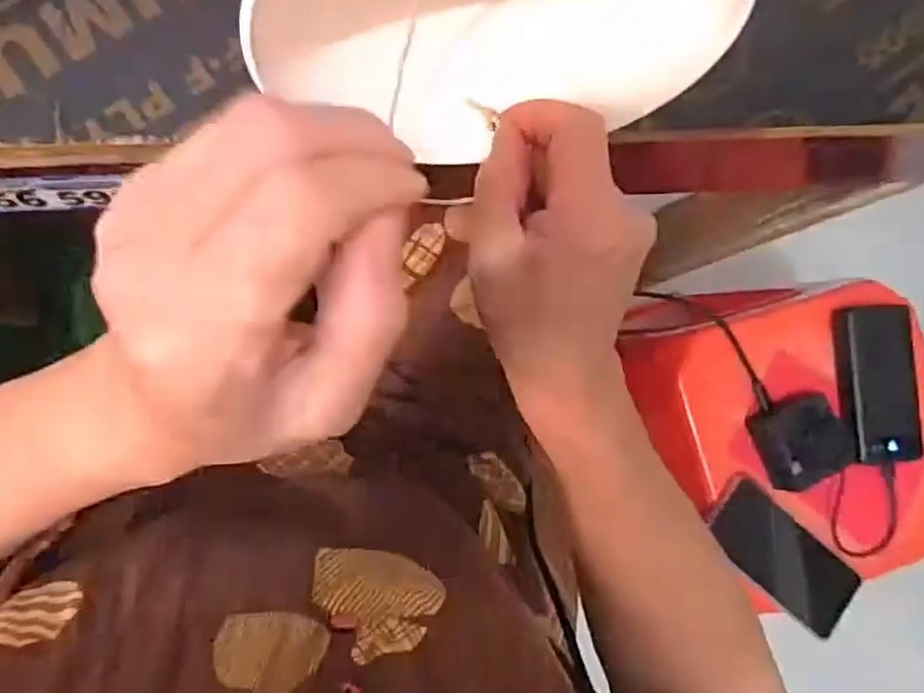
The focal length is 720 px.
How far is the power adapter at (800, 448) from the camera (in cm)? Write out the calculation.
Opposite edges: (777, 399), (820, 482)
Real size across the view ~ 9.2 cm
Size in the image = sqrt((820 - 777)**2 + (482 - 399)**2) = 93 px
Depth = focal length * real size / size in the image = 720 * 9.2 / 93 = 71.2 cm
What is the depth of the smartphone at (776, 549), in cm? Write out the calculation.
Opposite edges: (719, 502), (843, 614)
Real size across the view ~ 16.7 cm
Size in the image = sqrt((843 - 719)**2 + (614 - 502)**2) = 167 px
Depth = focal length * real size / size in the image = 720 * 16.7 / 167 = 72.0 cm
